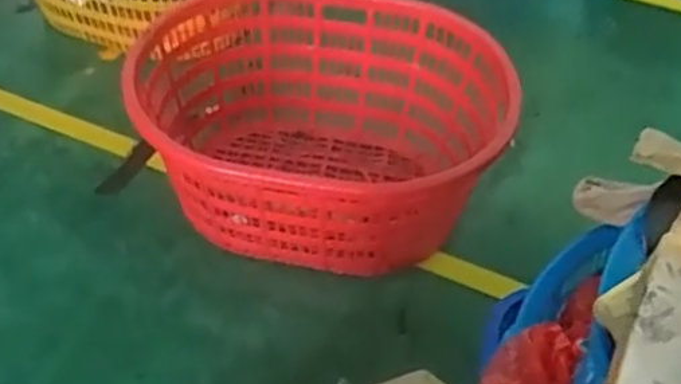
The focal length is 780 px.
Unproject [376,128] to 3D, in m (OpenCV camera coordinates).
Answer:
(0.070, -0.123, 1.509)

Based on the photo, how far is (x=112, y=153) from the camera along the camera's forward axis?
5.094 ft

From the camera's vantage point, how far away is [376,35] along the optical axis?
1412mm

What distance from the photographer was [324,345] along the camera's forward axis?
4.038 feet

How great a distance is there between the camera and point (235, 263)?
133.9 centimetres

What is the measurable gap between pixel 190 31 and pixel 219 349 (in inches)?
23.81

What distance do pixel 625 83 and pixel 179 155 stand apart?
1022 millimetres

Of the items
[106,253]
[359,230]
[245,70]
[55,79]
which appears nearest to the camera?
[359,230]

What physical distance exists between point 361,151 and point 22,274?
2.213 feet

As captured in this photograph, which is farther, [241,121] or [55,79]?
[55,79]

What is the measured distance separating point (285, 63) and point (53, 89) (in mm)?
583

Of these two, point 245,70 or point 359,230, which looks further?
point 245,70

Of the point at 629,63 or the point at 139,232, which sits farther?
the point at 629,63

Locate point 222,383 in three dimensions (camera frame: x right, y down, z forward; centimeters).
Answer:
(-18.6, 30.1, 120.7)

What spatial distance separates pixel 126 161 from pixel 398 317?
64.1 cm

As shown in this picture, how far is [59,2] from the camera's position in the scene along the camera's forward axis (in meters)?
1.732

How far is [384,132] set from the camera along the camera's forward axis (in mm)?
1512

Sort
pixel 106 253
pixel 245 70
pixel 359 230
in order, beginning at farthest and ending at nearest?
pixel 245 70 → pixel 106 253 → pixel 359 230

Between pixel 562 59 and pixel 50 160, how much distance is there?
41.95 inches

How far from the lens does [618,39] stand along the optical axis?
1784mm

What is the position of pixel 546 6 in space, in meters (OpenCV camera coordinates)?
(0.436, -0.395, 1.685)

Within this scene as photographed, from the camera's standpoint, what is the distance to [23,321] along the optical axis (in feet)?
4.139

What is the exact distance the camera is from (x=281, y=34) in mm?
1473
